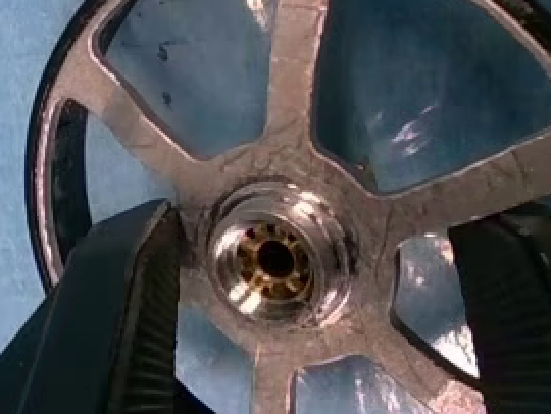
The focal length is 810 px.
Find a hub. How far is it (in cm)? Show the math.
Position in the image: (276, 243)
Edge pixels: (279, 182), (279, 321)
Size in pixels = 321 - 182 = 139 px
True size: about 1.8 cm
Depth = focal length * true size / size in pixels = 810 * 1.8 / 139 = 10.5 cm
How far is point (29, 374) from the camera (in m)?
0.070
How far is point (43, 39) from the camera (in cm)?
12.0
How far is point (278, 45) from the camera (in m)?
0.103
